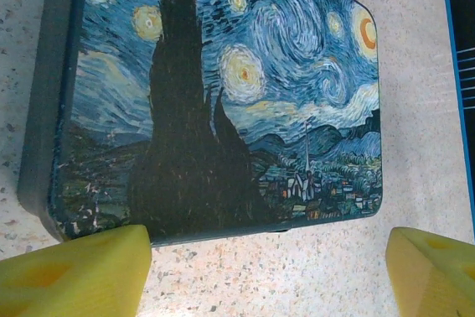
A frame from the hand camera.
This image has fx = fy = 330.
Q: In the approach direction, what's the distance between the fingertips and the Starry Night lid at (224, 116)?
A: 4.0 cm.
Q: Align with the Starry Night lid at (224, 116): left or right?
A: Left.
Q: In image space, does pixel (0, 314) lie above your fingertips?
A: No.
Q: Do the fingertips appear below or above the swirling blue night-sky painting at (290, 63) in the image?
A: Below.
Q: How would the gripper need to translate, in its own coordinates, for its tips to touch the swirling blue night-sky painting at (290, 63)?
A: Right by 1.0 cm, then up by 3.0 cm, then forward by 7.7 cm.
